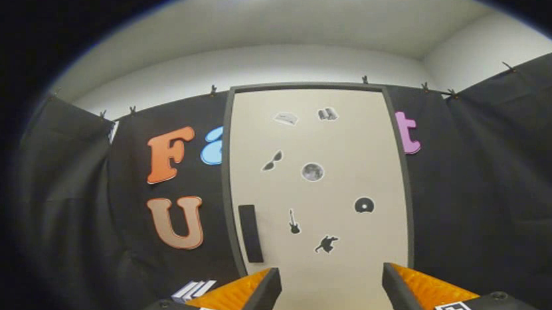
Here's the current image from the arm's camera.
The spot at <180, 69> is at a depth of 78.0 inches.
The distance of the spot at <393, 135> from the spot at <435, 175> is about 29.0 inches.
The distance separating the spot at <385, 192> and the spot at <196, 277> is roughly 35.3 inches.
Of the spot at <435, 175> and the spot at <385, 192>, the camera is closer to the spot at <385, 192>.
